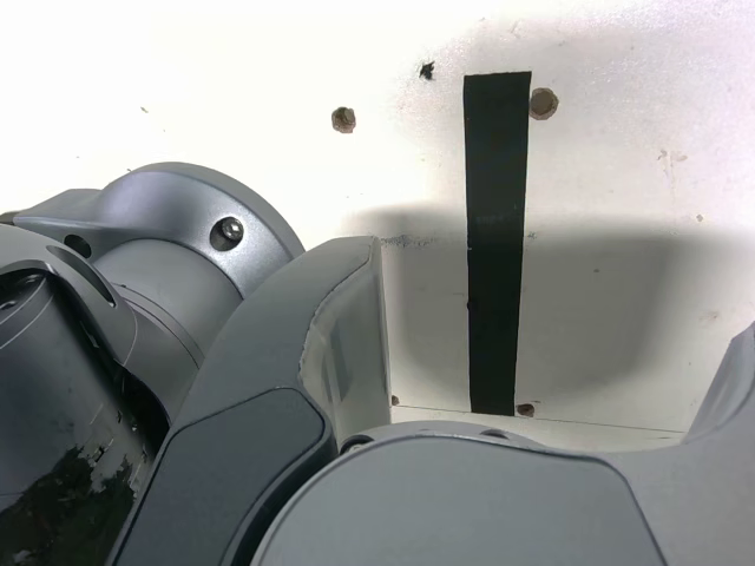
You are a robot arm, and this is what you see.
Seen from the camera, the straight black tape strip lies at a depth of seventeen centimetres.
From the image, the width of the straight black tape strip is estimated at two centimetres.
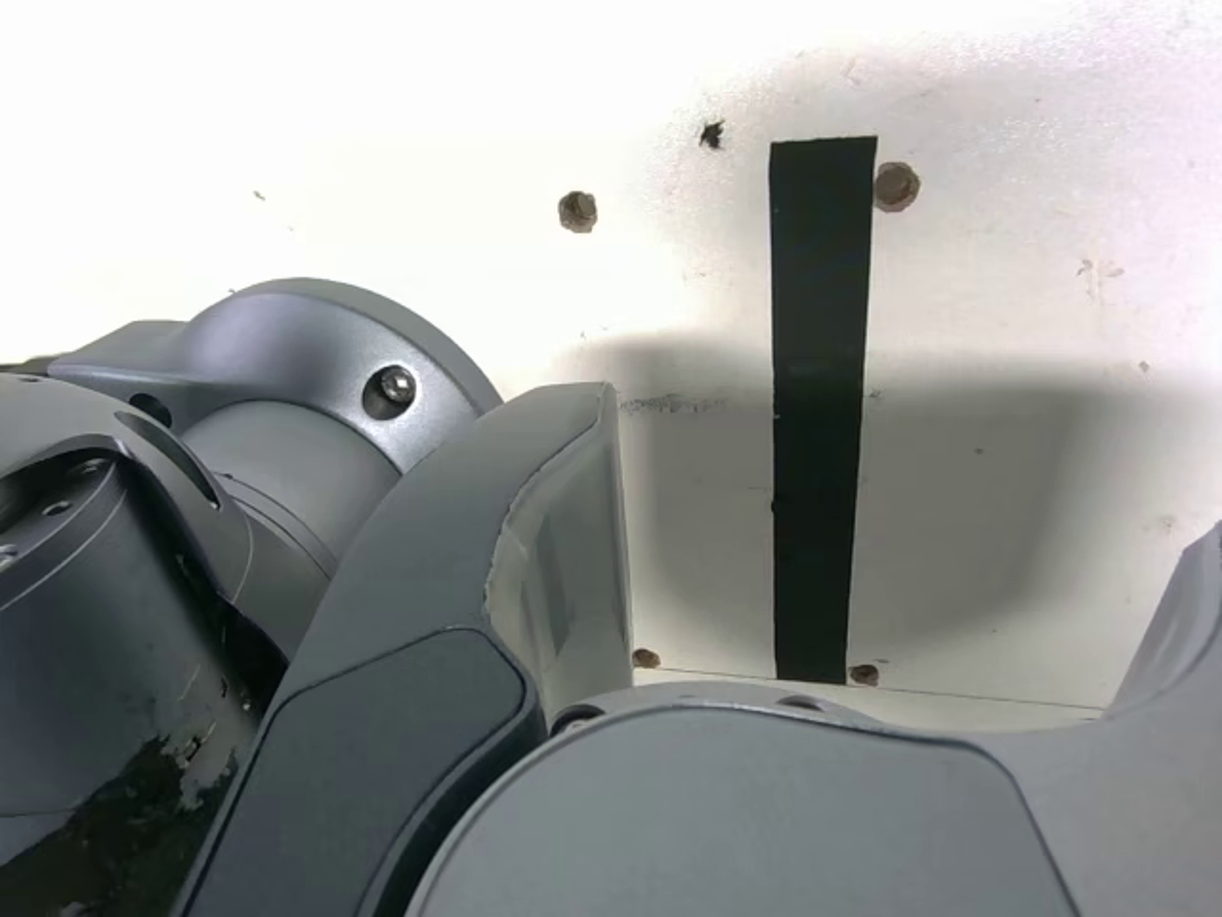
Seen from the camera, the black strip lies at a depth of seventeen centimetres.
From the image, the width of the black strip is estimated at two centimetres.
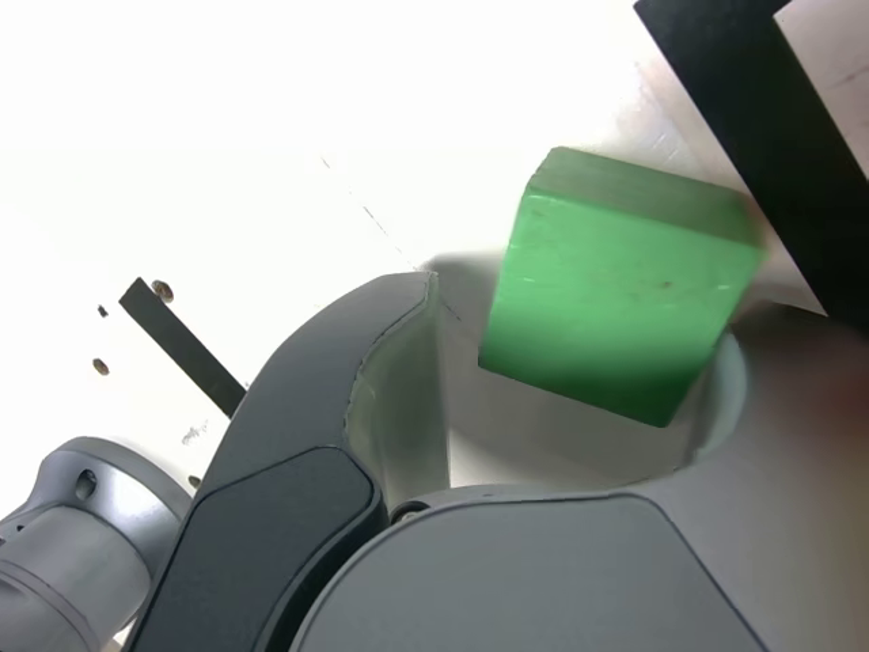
Seen from the camera, the strip lies at a depth of twenty centimetres.
From the image, the width of the green cube is estimated at four centimetres.
